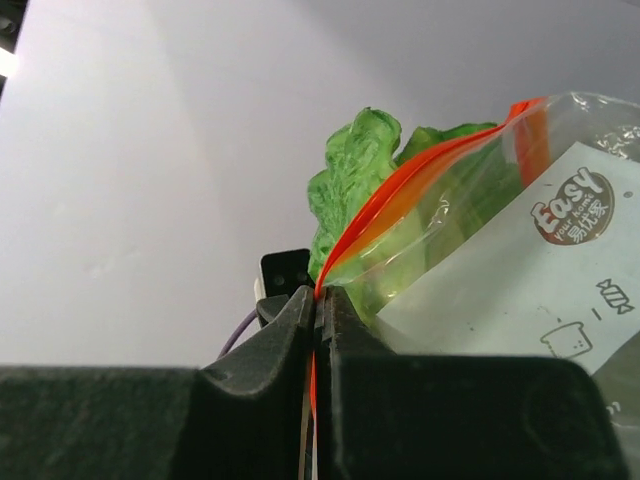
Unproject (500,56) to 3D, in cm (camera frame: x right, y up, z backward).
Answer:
(28.0, 28.4, -65.7)

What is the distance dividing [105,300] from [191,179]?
23.8cm

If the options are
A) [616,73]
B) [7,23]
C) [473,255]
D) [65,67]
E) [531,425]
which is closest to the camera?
[531,425]

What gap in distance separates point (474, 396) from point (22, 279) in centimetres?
83.9

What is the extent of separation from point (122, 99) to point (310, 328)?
69.2cm

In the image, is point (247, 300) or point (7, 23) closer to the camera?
point (247, 300)

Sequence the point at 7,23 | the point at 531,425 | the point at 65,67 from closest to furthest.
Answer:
the point at 531,425
the point at 65,67
the point at 7,23

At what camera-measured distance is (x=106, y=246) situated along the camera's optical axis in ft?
2.306

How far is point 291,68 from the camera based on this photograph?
67.7cm

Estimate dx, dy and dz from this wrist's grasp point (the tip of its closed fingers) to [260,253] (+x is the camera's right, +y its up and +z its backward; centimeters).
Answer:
(-9.2, -0.3, -53.7)

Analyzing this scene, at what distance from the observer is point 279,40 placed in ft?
2.221

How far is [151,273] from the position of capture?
0.700 metres

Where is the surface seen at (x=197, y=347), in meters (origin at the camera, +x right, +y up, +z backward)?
(-0.194, -0.171, -0.698)

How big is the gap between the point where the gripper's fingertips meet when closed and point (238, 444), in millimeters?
97

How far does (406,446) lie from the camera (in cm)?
3.0

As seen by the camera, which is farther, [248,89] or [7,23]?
[7,23]

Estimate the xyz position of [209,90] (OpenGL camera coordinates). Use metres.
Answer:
(-0.171, 0.233, -0.686)

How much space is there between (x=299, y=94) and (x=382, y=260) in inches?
23.52

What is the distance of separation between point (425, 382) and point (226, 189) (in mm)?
680

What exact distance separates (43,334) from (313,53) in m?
0.620

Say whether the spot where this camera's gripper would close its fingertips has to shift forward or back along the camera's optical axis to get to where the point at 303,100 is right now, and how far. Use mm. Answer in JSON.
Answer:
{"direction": "forward", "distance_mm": 528}

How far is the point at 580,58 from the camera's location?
64.9cm

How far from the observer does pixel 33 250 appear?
0.710 meters

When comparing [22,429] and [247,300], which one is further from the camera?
[247,300]

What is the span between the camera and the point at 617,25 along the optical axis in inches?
25.42

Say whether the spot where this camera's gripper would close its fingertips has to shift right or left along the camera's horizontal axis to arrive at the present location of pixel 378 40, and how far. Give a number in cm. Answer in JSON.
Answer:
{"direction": "right", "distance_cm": 9.2}

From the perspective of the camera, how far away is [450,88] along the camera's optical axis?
663 mm
